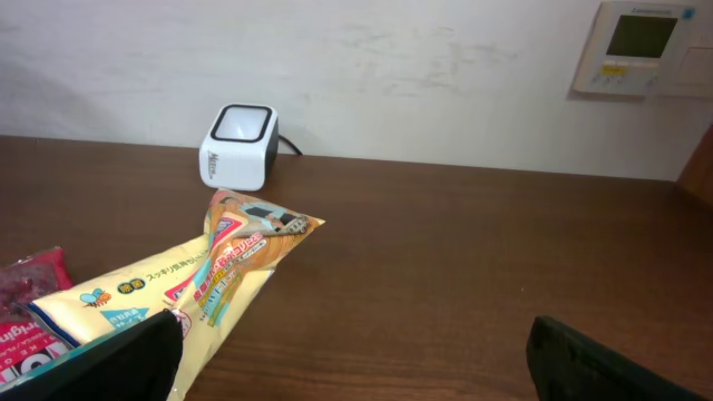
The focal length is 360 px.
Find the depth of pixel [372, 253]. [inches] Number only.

15.8

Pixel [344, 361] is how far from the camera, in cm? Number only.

27.8

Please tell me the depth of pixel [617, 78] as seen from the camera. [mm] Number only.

557

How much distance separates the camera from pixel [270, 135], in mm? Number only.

509

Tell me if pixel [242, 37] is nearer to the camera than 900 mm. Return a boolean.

true

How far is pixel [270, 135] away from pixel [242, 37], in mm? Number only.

168

